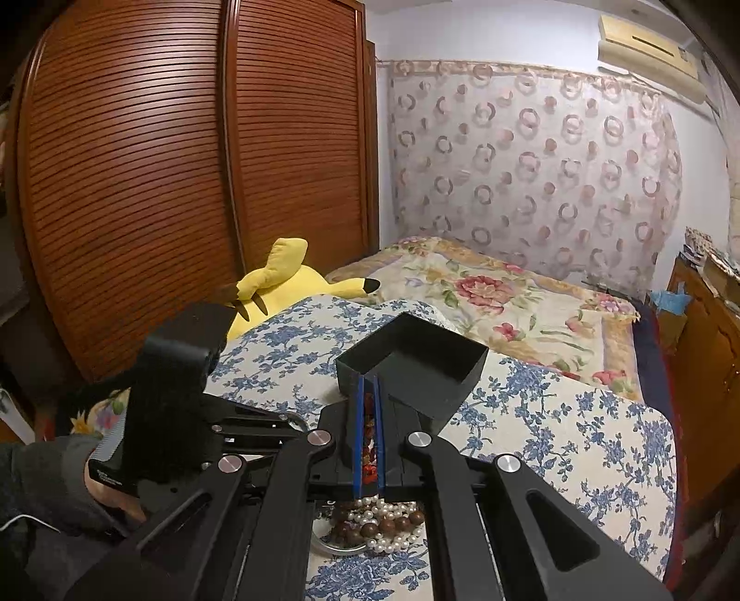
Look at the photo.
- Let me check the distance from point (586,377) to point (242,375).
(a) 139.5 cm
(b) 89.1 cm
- (b)
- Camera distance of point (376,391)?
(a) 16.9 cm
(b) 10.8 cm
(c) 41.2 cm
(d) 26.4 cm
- (b)
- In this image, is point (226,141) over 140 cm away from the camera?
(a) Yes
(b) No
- (b)
